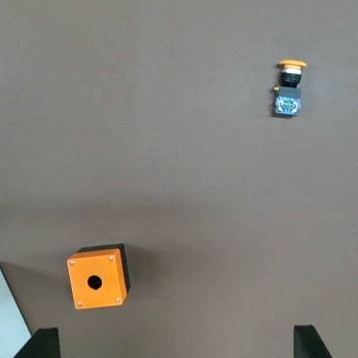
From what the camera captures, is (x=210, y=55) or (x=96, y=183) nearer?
(x=210, y=55)

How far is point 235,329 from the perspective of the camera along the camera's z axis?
0.640 m

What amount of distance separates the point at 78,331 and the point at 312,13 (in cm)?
61.9

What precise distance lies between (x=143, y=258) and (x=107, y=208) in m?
0.099

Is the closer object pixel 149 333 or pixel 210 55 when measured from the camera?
pixel 210 55

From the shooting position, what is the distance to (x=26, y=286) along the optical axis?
2.170ft

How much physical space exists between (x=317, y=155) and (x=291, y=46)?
0.546 ft

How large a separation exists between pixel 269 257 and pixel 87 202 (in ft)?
0.987

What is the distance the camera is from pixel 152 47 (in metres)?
0.600

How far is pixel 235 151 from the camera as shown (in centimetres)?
60.6

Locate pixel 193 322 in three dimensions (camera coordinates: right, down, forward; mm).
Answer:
(25, 235, 645)

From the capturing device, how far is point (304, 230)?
24.03 inches

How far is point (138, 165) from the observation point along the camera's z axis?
0.623 metres

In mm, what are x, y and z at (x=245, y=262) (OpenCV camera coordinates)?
(106, 133, 625)

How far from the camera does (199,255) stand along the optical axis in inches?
24.82

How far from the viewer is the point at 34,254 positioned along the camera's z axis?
2.145 feet

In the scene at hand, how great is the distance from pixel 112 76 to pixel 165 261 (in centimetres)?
29.8

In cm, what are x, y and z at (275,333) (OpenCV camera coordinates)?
(15.7, 25.3, 63.5)

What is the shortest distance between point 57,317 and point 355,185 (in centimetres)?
52.5

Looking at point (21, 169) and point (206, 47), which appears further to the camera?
point (21, 169)

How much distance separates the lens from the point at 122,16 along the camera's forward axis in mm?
599
